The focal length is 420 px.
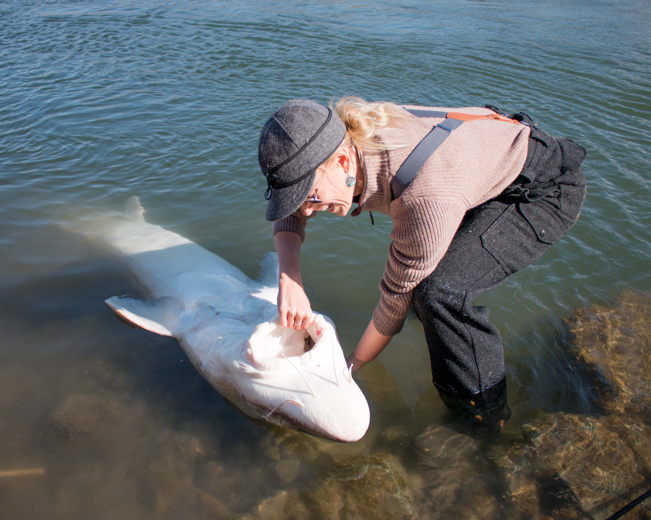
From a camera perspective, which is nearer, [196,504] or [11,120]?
[196,504]

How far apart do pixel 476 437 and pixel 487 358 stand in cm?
61

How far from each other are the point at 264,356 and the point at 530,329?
2.35 metres

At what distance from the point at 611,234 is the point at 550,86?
4.48 m

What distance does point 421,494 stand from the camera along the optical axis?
8.05 ft

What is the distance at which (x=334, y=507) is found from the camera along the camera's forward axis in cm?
241

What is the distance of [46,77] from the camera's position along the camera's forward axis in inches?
336

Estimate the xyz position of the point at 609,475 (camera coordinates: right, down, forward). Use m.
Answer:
(1.70, 1.28, 2.48)

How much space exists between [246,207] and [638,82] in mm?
7616

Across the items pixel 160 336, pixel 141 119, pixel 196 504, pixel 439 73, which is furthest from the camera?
pixel 439 73

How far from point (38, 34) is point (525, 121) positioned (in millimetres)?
12902

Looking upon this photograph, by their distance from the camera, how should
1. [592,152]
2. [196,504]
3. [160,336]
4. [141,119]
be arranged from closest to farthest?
[196,504], [160,336], [592,152], [141,119]

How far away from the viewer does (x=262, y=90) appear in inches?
308

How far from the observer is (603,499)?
2.35 metres

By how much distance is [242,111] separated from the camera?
7.11m

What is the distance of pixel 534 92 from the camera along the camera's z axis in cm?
745

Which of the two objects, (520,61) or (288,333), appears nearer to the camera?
(288,333)

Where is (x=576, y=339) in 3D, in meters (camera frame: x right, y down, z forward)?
(2.04, 0.64, 3.38)

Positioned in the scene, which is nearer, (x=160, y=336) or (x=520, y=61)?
(x=160, y=336)

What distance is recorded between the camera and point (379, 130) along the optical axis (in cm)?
213

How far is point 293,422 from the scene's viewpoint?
2.27 meters

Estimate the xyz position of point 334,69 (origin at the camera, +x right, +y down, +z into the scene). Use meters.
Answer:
(0.18, -3.97, 8.66)

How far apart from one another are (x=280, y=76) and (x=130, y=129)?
318cm
